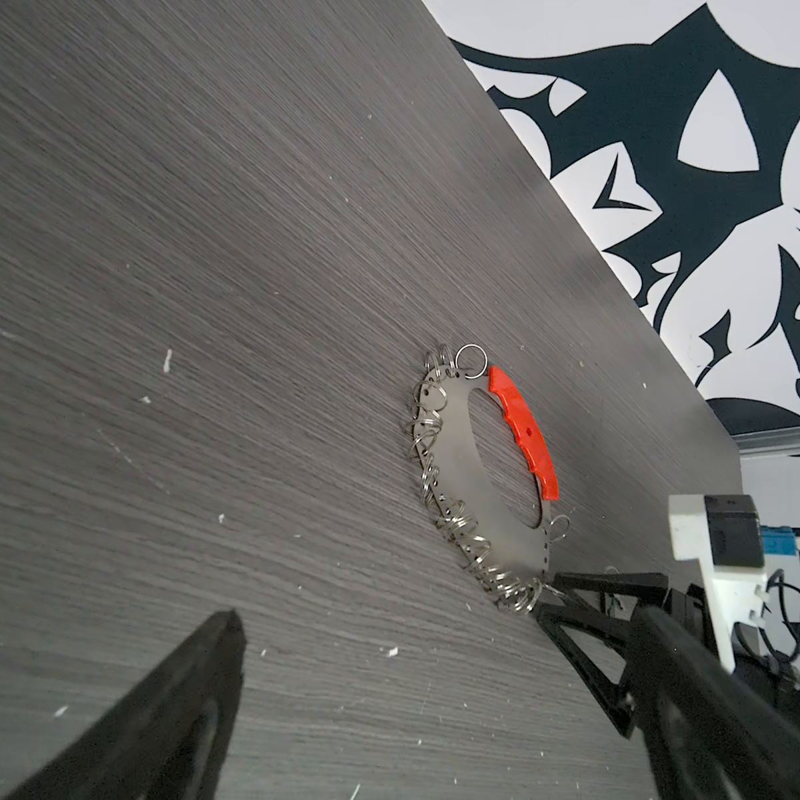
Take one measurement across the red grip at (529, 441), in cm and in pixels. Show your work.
Real size ~ 11.9 cm
Endpoints: (493, 365), (557, 499)
Size in pixels = sqrt((557 - 493)**2 + (499 - 365)**2) = 148 px
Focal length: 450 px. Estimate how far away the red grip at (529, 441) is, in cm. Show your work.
Depth = focal length * real size / size in pixels = 450 * 11.9 / 148 = 36.2 cm
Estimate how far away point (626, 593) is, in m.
0.321
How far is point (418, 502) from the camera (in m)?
0.274
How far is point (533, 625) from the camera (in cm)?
32.4
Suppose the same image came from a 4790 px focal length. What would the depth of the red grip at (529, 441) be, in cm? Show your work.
Depth = focal length * real size / size in pixels = 4790 * 11.9 / 148 = 385.1 cm
